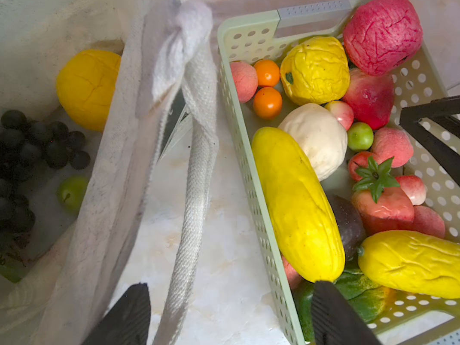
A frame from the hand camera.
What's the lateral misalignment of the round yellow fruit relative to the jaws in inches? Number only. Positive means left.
+4.6
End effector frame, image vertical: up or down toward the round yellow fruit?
up
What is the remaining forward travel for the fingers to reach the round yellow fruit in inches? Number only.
6.9
